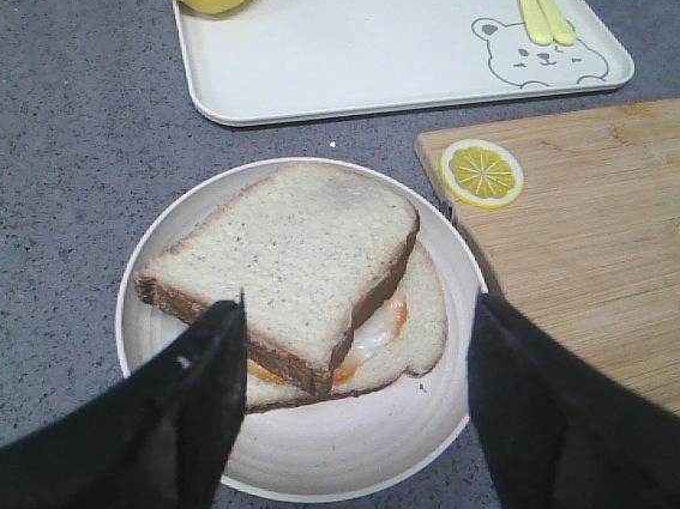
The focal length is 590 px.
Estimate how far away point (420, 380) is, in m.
0.319
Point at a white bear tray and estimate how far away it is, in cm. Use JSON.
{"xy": [361, 25], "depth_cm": 50.7}
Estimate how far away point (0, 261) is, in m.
0.329
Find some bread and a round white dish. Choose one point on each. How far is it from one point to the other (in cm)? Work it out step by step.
Bread: at (316, 238), depth ≈ 31.1 cm
Round white dish: at (348, 448), depth ≈ 29.2 cm
Difference across the image ≈ 10.3 cm
Depth difference = 31.1 - 29.2 = 1.9 cm
Total distance = sqrt(difference across the image^2 + depth difference^2) = sqrt(10.3^2 + 1.9^2) = 10.5 cm
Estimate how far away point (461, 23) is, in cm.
53.0
